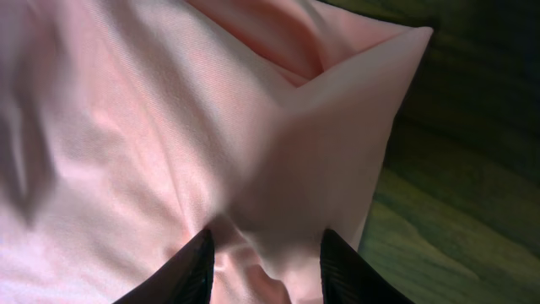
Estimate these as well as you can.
Vertically, in the gripper's view, how far is the pink cloth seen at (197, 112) from the jaws' center line (cm)? Round it. Answer in a sentence.

Aligning the fingers with the pink cloth, as seen in the wrist camera, takes a vertical move of 4 cm up.

How far must you still advance to be level with the pink cloth (cm)? Round it. Answer in a sentence.

Along the gripper's pointing direction, the pink cloth lies ahead of the fingertips by 2 cm.

Is it a move to the right to line the TCP up with the pink cloth? Return a boolean.

false

